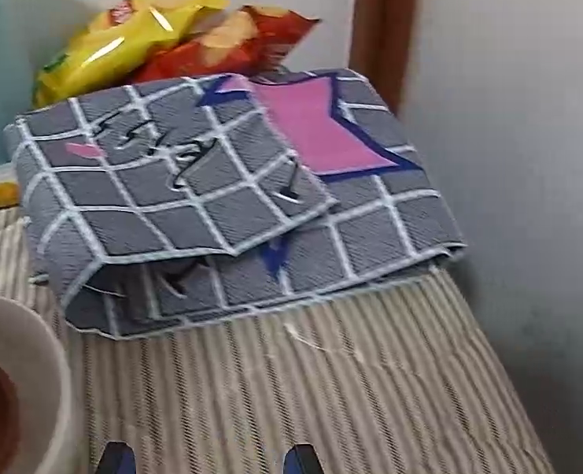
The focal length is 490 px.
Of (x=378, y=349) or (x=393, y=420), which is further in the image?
(x=378, y=349)

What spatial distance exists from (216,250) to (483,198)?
0.985ft

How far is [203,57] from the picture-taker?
0.346 metres

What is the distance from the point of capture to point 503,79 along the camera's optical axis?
0.390 metres

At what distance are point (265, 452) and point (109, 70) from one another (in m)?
0.328

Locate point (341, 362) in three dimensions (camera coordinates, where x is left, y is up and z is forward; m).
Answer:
(-0.028, -0.066, 0.252)

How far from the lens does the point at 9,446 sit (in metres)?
0.156

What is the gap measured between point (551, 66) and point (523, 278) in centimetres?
18.6

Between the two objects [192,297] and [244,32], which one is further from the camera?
[244,32]

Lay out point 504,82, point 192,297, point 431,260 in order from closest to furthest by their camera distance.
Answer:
point 192,297
point 431,260
point 504,82

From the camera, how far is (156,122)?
0.308 metres

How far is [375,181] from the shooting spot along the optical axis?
312mm

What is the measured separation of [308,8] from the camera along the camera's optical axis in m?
0.519

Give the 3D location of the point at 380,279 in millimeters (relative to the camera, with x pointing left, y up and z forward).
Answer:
(-55, -25, 296)

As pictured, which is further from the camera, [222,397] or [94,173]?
[94,173]

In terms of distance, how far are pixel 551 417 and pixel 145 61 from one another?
462 mm

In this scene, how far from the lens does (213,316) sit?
262mm

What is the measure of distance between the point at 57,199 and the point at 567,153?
1.169 feet

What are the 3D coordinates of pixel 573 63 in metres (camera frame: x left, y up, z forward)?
(-0.217, 0.140, 0.308)

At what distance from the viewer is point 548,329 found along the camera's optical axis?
1.220 ft

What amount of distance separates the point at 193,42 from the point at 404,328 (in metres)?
0.265

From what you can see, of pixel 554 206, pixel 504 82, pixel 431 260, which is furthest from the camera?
pixel 504 82

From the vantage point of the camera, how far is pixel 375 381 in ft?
0.805
